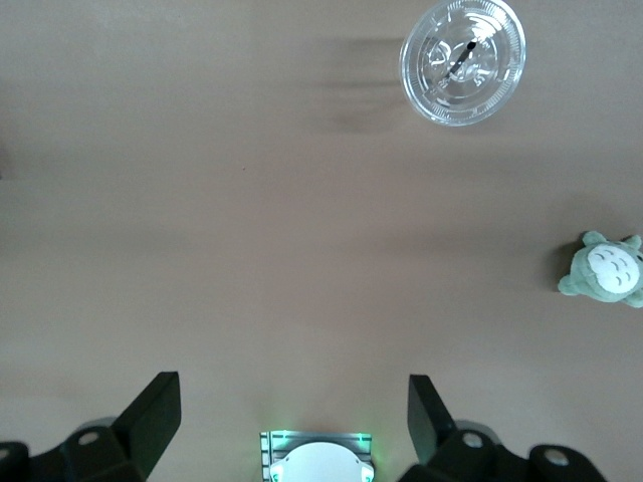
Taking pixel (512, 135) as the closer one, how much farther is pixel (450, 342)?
127 mm, approximately.

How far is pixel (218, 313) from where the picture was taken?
Close to 582 mm.

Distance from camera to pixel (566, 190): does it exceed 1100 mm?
No.

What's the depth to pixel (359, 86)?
Around 450 mm.

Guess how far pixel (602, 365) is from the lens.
That's 607 mm.

